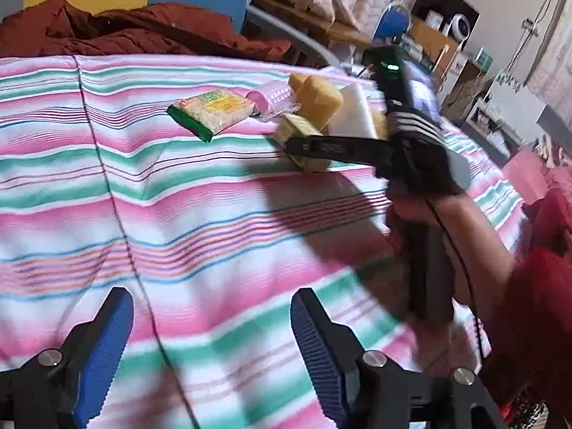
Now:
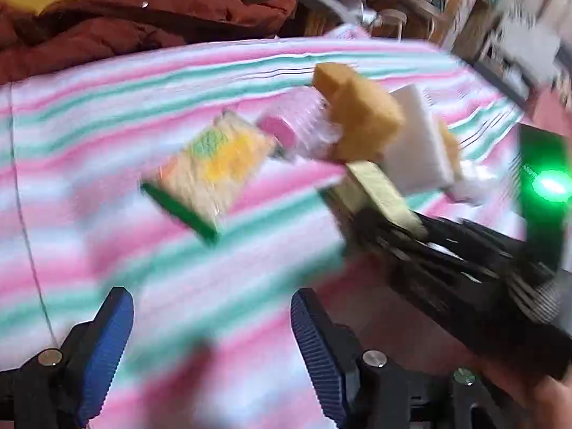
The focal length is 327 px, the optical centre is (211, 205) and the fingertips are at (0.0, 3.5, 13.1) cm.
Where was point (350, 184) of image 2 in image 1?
[284, 125]
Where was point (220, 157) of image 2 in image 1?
[219, 102]
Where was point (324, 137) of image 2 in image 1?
[287, 108]
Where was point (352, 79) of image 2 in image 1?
[311, 76]
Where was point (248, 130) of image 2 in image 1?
[238, 96]
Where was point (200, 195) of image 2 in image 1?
[205, 115]
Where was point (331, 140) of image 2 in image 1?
[292, 110]
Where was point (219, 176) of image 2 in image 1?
[217, 109]
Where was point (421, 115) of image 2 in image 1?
[357, 99]
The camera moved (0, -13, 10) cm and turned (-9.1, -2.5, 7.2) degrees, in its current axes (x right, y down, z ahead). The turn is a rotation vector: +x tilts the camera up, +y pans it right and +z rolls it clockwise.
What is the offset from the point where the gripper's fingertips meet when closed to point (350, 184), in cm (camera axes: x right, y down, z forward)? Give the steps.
Same point in image 1: (284, 125)
Lens distortion: small
With the camera's turn undone = (284, 125) rotated by (9.1, 2.5, -7.2) degrees = (289, 56)
Parallax in y = 56 - 184 = -128 px
Pixels from centre = 56 - 205 = -149 px
Depth = (focal length * move down - pixels from centre * move ahead) / parallax = (327 * (-13) - (-149) * 10) / (-128) = (-4251 - (-1490)) / (-128) = -2761 / (-128) = 21.6 cm
Right of the camera ≈ 9.8 cm
Down from the camera ≈ -1.5 cm
Offset = (right, down, depth) - fingertips = (9.8, -1.5, 21.6) - (0.0, 3.5, 13.1) = (9.8, -5.0, 8.5) cm
If I closed now, would that point be between the fingertips? no
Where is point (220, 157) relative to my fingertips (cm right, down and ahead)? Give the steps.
Same point in image 1: (219, 102)
Lens distortion: small
With the camera's turn undone = (219, 102) rotated by (9.1, 2.5, -7.2) degrees = (217, 40)
Parallax in y = 40 - 157 = -117 px
Pixels from centre = 40 - 205 = -165 px
Depth = (focal length * move down - pixels from centre * move ahead) / parallax = (327 * (-13) - (-165) * 10) / (-117) = (-4251 - (-1650)) / (-117) = -2601 / (-117) = 22.2 cm
Right of the camera = (x - centre x) * depth / focal length = (220 - 211) * 22.2 / 327 = 0.6 cm
Down from the camera = (y - centre y) * depth / focal length = (157 - 205) * 22.2 / 327 = -3.3 cm
Offset = (right, down, depth) - fingertips = (0.6, -3.3, 22.2) - (0.0, 3.5, 13.1) = (0.6, -6.8, 9.1) cm
If I closed now, would that point be between the fingertips? no
